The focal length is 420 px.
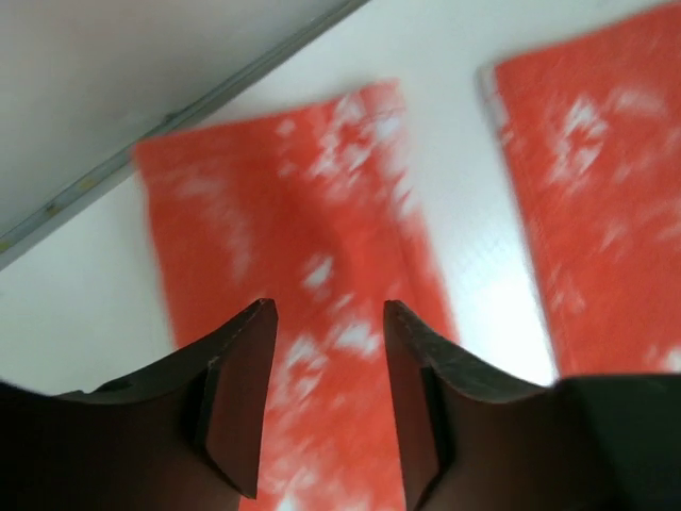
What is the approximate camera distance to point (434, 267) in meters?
0.202

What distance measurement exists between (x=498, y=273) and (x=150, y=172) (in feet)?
0.580

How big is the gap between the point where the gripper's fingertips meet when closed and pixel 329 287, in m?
0.055

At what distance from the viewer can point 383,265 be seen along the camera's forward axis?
20.3 cm

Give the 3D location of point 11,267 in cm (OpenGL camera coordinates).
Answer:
(-17.3, -0.3, -21.4)

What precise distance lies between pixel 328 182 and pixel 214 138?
2.32 inches

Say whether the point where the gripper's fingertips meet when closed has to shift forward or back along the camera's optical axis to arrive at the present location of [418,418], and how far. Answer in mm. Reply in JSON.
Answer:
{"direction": "back", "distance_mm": 66}

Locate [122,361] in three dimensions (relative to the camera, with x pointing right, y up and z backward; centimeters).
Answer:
(-11.5, -5.2, -21.4)

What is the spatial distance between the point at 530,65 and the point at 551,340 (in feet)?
0.427

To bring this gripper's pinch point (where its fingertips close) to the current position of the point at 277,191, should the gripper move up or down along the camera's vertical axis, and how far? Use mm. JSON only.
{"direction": "up", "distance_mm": 50}

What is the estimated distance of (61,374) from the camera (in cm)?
21.7

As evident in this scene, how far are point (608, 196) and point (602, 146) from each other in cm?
2.3

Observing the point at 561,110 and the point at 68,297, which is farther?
the point at 68,297

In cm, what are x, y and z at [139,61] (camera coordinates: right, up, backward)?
(-10.3, 10.1, -20.8)

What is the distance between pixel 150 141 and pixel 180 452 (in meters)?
0.177

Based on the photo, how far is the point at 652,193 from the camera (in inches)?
7.46

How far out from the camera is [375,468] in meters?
0.206

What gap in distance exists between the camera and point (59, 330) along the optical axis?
8.48 inches

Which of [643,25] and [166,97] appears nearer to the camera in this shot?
[643,25]

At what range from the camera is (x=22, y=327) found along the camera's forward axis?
0.216 metres

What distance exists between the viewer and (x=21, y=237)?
25.1cm

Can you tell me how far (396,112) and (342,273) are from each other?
81 mm

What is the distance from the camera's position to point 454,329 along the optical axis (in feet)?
0.668

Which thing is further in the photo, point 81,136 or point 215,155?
point 81,136

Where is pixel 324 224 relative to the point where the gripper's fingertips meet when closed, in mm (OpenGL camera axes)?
(-4, 34, -52)
